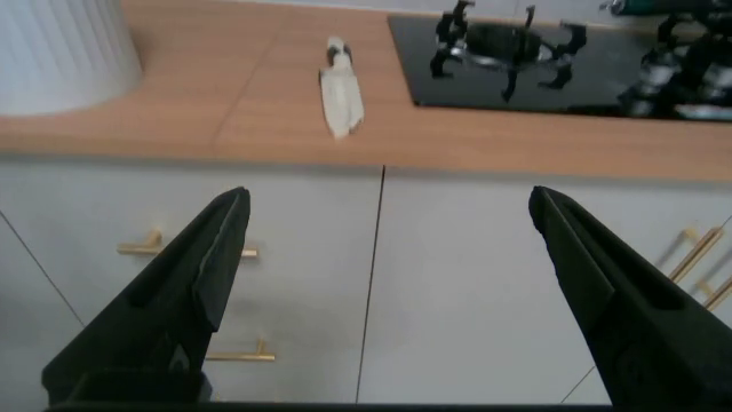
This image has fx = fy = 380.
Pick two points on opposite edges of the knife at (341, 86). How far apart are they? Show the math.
Physical size ≈ 4.2 cm
Endpoints: (321, 90), (358, 83)
Size in the image = sqrt((358 - 321)^2 + (90 - 83)^2) = 38 px
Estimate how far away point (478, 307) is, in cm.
50.7
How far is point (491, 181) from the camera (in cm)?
35.6
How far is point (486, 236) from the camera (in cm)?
41.1
